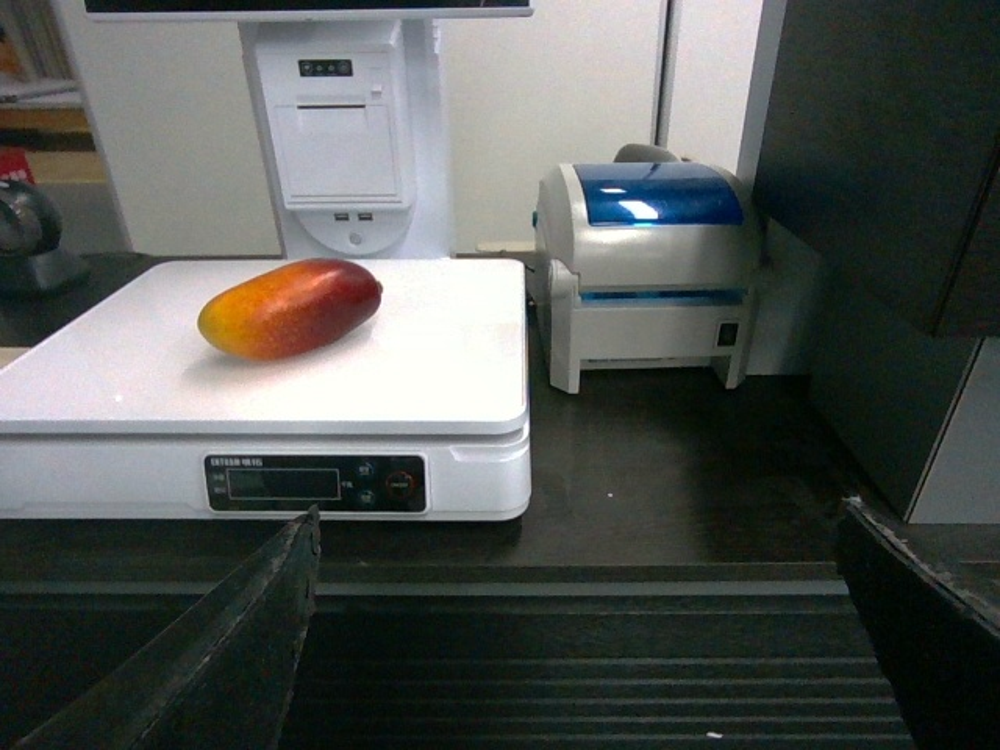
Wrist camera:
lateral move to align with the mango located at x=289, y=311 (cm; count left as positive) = 15.5
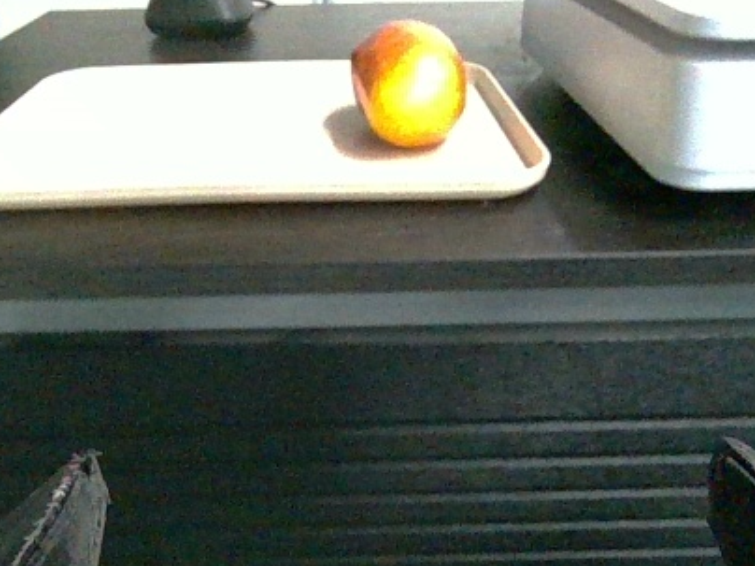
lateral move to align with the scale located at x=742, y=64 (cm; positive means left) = -15.5
